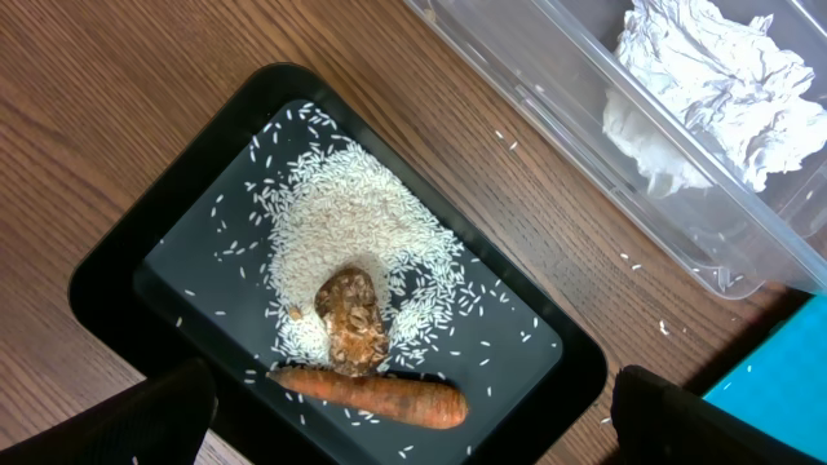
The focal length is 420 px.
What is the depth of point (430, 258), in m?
0.273
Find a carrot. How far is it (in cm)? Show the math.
Location: (427, 404)
Endpoints: (271, 373), (467, 412)
Size in pixels = √((467 - 271)² + (412 - 373)²) = 200 px
True size ≈ 12.6 cm
Depth = focal length × true size / size in pixels = 420 × 12.6 / 200 = 26.5 cm
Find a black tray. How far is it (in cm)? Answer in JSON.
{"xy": [133, 277], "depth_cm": 26.0}
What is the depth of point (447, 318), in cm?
27.8
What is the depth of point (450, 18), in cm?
26.1
